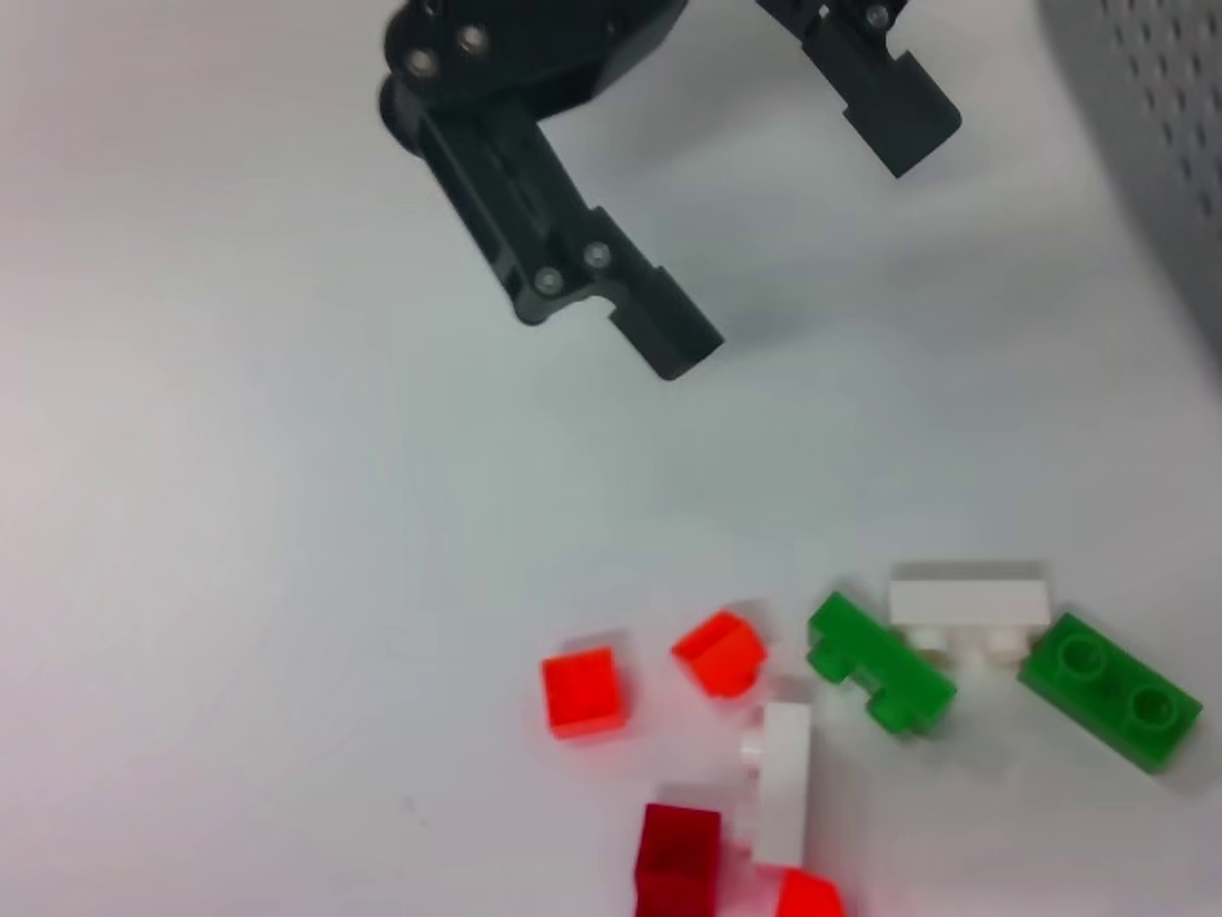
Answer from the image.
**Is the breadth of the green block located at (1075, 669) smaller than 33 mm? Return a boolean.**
true

